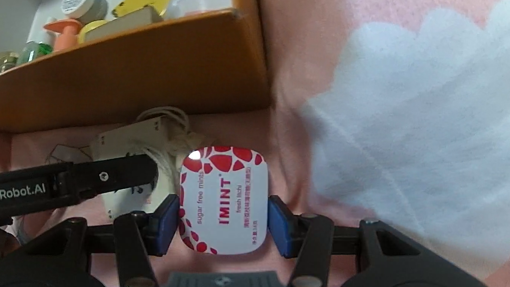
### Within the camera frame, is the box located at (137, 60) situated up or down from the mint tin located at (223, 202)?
up

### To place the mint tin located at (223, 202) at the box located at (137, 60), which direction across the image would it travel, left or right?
left

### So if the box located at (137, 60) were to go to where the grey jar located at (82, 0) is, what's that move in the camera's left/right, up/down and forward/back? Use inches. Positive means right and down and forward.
-3.9, -3.8, 4.3

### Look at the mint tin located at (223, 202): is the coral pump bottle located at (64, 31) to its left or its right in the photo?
left

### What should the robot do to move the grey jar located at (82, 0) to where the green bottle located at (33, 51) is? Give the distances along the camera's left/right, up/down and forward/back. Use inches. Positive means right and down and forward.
-1.8, 1.9, -0.3

